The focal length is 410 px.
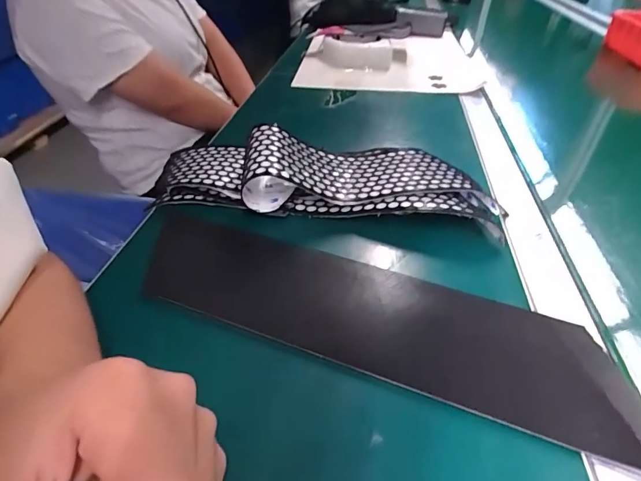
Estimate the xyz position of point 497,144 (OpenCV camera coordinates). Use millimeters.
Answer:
(331, -180, 758)

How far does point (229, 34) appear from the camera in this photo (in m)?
0.854

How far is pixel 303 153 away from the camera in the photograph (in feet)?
1.370

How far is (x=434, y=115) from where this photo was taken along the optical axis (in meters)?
0.632

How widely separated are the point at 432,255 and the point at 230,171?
22.3cm

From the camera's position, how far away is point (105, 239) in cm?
76.9

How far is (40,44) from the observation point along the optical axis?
2.247 ft

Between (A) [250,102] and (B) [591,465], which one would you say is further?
(A) [250,102]

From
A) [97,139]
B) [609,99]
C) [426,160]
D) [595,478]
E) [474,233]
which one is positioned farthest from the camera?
[609,99]

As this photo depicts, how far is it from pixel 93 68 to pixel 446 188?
63.9cm

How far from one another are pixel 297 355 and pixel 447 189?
223 millimetres

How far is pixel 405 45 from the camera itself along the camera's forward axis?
0.890m

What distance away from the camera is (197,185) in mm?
407

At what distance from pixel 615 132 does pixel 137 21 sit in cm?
125.0

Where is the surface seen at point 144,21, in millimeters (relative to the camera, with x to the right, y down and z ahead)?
(-330, -409, 759)

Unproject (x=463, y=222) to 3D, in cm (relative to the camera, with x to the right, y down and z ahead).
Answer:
(12.9, -1.6, 36.7)

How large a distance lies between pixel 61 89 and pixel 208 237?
1.922ft

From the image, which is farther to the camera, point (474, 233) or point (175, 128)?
point (175, 128)

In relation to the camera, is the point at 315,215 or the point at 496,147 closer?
the point at 315,215

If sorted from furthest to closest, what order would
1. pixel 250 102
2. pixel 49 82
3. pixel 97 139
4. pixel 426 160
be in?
1. pixel 97 139
2. pixel 49 82
3. pixel 250 102
4. pixel 426 160

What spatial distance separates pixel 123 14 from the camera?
2.422 ft

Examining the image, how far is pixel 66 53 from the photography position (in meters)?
0.685

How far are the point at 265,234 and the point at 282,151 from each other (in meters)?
0.087
